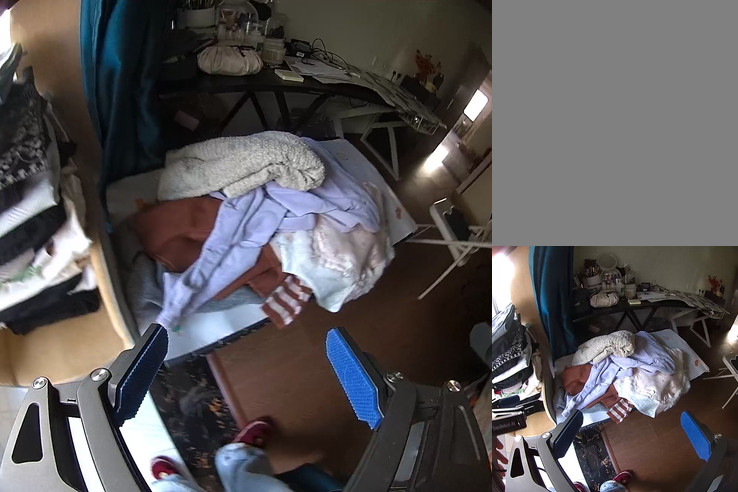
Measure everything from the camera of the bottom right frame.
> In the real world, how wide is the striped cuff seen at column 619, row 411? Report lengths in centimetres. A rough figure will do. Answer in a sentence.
My estimate is 7 cm.
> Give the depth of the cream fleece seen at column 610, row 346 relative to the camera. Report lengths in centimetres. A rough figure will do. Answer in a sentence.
The camera is 48 cm from the cream fleece seen at column 610, row 346.
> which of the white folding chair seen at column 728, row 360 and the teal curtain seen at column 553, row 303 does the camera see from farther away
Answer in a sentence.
That would be the white folding chair.
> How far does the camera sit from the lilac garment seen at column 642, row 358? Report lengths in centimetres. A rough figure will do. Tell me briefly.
Somewhere near 53 cm.
